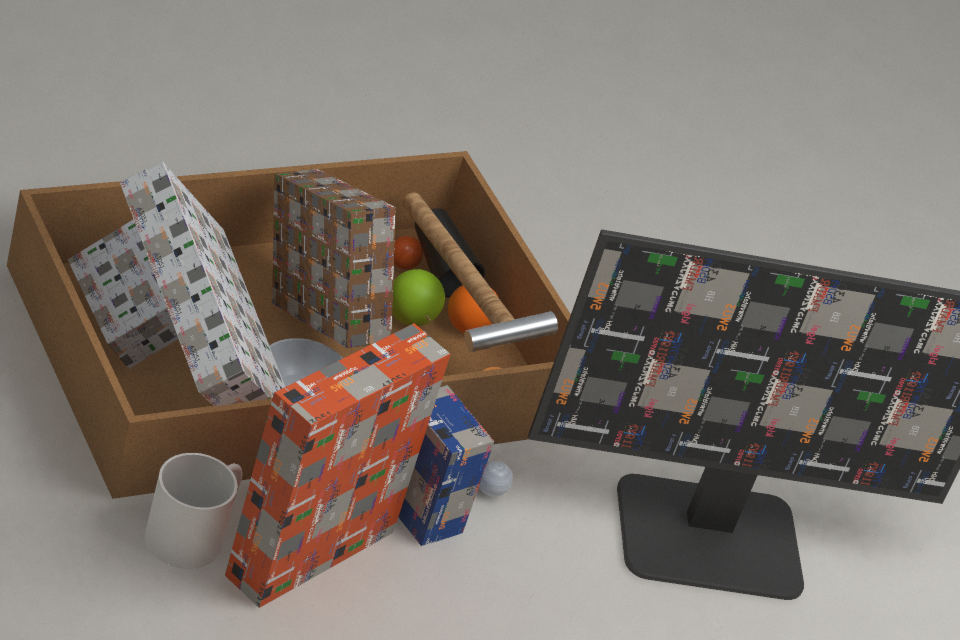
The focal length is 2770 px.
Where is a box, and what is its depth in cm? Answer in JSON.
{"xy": [333, 257], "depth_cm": 326.3}
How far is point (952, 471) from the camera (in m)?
3.237
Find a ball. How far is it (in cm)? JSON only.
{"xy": [496, 479], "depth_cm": 323.7}
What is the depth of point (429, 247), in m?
3.488
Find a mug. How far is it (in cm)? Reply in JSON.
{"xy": [191, 509], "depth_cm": 299.8}
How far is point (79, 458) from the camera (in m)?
3.146
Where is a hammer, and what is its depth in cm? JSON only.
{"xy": [478, 288], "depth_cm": 334.5}
